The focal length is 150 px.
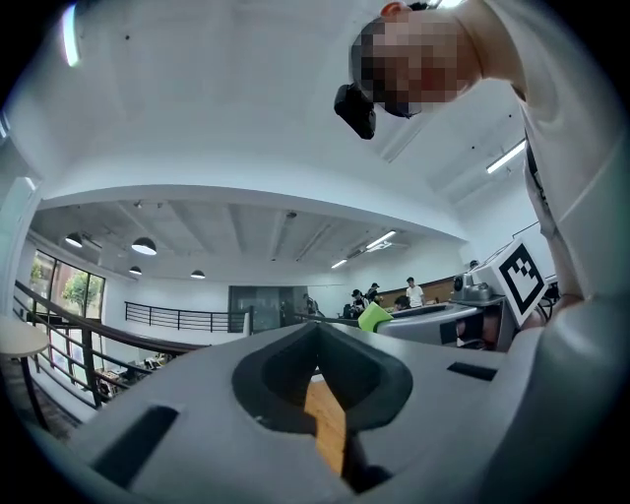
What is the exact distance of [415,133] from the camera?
5.434 ft

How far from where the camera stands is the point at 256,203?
1.271 metres

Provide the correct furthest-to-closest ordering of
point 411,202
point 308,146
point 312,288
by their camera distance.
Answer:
1. point 312,288
2. point 411,202
3. point 308,146

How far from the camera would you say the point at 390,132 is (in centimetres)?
192.4

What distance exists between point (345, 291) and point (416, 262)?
10.555ft

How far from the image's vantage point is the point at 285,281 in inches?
240.07

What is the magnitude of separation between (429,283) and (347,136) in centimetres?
469.4

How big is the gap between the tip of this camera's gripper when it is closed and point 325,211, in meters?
1.464

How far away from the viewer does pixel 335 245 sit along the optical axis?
5.734 m

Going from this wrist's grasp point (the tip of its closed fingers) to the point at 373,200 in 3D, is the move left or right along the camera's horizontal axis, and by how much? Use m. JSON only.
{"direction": "right", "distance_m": 0.692}

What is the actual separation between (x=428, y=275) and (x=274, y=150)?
525.0 centimetres

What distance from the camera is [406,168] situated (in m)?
2.511

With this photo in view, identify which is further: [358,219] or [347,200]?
[358,219]

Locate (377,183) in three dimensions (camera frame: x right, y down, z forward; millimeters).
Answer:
(859, -925, 1883)

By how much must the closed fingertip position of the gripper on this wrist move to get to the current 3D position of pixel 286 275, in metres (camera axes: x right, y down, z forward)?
(-1.211, 1.000, 6.077)

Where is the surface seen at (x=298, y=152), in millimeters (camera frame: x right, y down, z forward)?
(-190, -1123, 1521)

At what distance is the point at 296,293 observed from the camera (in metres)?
6.216

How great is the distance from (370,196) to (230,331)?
6.688 m

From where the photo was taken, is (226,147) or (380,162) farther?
(380,162)

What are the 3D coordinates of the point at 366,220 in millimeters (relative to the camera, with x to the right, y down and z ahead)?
(613, -363, 1716)

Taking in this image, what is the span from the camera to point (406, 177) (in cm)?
237.5

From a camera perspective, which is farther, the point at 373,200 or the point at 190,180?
the point at 373,200

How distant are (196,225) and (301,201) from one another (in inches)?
169.02

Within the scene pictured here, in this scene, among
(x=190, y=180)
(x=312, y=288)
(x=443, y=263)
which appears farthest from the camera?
(x=312, y=288)

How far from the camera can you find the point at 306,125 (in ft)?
5.807

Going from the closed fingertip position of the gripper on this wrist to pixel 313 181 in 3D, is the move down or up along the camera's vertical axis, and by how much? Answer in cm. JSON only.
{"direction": "up", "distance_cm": 74.4}

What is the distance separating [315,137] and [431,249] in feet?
15.410
